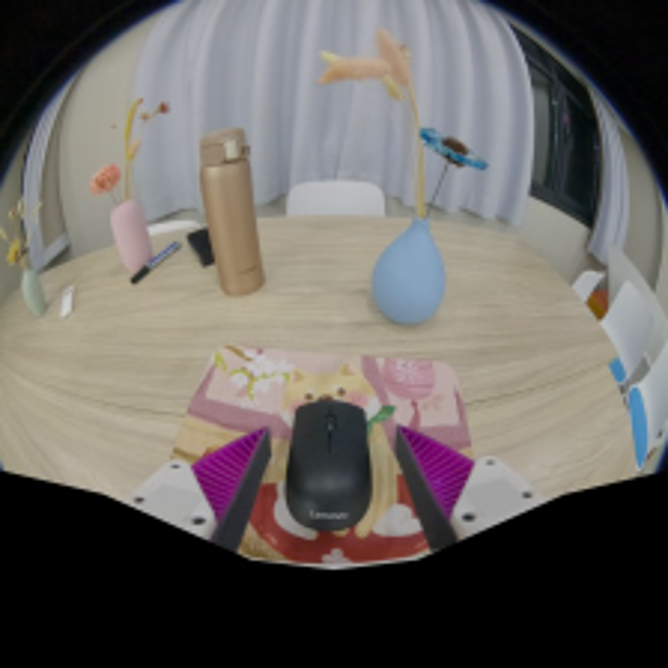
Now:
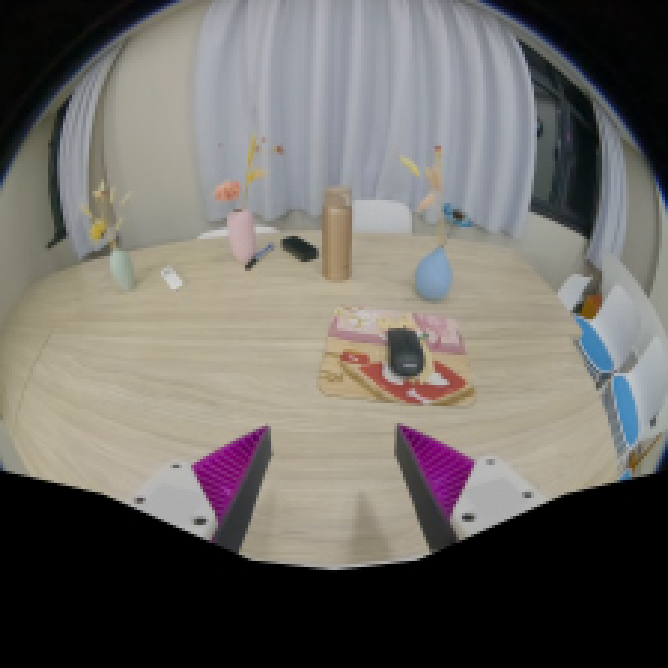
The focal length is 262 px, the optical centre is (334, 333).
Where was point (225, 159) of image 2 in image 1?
[161, 149]
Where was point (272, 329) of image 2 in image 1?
[121, 390]
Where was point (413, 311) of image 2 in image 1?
[365, 352]
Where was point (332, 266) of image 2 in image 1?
[228, 270]
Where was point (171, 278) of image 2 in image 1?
[67, 301]
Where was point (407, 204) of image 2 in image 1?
[379, 185]
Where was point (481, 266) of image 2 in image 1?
[484, 261]
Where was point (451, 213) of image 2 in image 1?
[440, 141]
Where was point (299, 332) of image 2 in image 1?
[150, 400]
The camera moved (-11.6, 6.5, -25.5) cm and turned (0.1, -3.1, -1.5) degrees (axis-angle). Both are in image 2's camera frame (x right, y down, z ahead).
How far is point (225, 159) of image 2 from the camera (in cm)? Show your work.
Same point in image 1: (161, 149)
Lens distortion: too large to triangulate
Estimated depth ≈ 91.0 cm
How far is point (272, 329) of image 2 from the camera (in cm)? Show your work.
Same point in image 1: (121, 390)
Lens distortion: too large to triangulate
Estimated depth ≈ 48.1 cm
